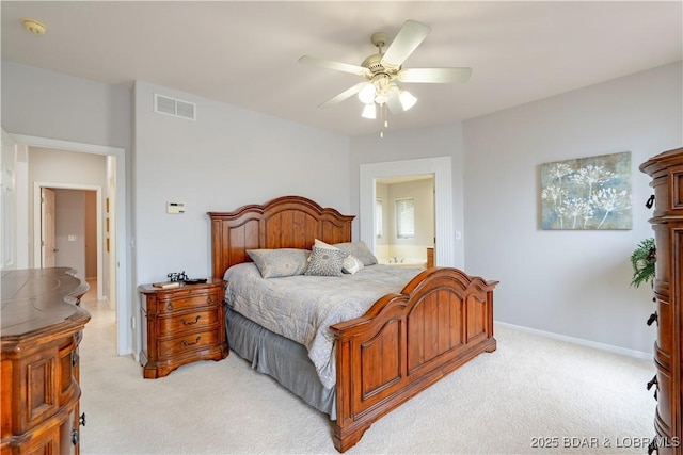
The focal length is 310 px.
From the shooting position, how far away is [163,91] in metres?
3.26

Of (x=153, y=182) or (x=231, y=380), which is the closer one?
(x=231, y=380)

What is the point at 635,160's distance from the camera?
10.1 feet

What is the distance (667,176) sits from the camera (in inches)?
40.4

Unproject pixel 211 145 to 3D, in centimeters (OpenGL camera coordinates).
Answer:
(-149, 95, -360)

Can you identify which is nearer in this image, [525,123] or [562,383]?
[562,383]

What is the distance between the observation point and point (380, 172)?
16.0ft

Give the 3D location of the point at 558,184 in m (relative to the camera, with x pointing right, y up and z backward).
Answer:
(2.45, 0.48, -3.53)

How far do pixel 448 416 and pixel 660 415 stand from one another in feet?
4.15

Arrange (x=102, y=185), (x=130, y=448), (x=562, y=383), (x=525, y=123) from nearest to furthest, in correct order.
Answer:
(x=130, y=448) → (x=562, y=383) → (x=525, y=123) → (x=102, y=185)

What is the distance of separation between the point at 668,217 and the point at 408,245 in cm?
701

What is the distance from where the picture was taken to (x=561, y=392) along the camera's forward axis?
7.95 feet

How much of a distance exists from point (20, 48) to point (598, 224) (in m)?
5.50

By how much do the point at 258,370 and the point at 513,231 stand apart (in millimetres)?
3335

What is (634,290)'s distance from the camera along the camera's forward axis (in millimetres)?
3080

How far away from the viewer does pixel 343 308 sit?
2.09 metres

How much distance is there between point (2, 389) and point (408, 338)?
6.83ft

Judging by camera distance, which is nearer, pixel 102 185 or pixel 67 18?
pixel 67 18

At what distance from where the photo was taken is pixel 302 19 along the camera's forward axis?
2.20 meters

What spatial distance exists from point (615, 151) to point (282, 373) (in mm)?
3846

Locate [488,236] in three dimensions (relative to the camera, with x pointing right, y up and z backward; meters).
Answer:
(1.94, -0.11, -4.13)

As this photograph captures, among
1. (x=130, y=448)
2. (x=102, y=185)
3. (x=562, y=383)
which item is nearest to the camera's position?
(x=130, y=448)

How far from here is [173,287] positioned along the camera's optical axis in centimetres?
288
